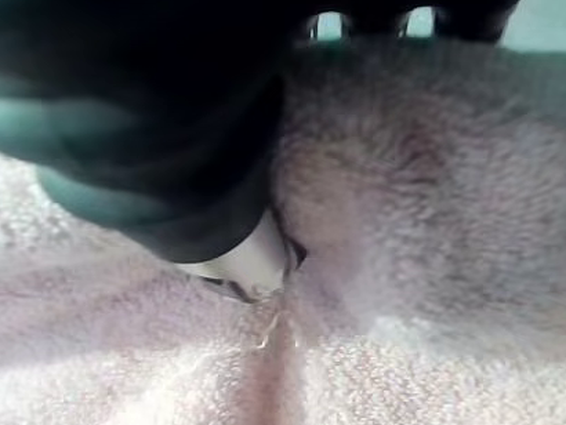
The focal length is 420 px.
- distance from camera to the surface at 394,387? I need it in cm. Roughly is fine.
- Approximately 10 cm.
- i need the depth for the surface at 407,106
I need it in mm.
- The camera is 115 mm from the surface at 407,106.
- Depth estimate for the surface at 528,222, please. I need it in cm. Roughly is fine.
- Estimated at 11 cm.
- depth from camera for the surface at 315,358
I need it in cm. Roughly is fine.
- That's 11 cm.
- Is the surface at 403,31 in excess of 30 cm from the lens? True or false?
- False.
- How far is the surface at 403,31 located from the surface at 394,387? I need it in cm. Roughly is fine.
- Approximately 11 cm.
